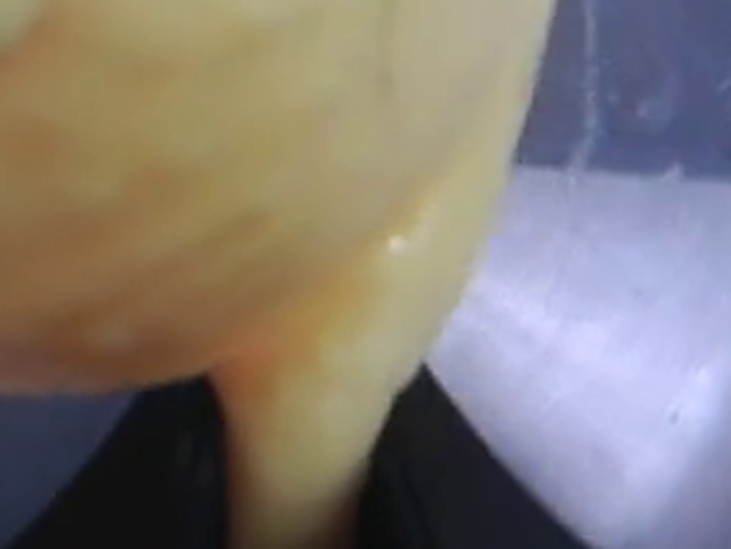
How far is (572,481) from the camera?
0.250 m

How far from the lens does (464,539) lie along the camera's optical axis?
3.38 inches

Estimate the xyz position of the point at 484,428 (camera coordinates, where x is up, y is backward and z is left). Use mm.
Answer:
(-28, -252, -21)

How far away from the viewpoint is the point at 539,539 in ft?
0.285

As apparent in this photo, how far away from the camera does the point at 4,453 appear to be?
25.7cm

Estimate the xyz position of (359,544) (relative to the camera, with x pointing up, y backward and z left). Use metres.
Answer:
(-0.020, -0.107, 0.001)

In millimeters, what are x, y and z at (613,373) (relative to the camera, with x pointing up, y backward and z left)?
(-17, -252, -44)

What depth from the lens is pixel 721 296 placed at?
25.2cm

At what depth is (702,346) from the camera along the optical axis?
0.251m

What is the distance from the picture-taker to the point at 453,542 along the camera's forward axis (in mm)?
86

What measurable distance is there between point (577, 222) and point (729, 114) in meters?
0.034

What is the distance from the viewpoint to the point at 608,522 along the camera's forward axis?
24.9 centimetres

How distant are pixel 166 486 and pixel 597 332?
17.1 centimetres

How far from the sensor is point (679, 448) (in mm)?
249

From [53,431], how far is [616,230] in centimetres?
11.2

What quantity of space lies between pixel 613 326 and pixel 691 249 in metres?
0.020
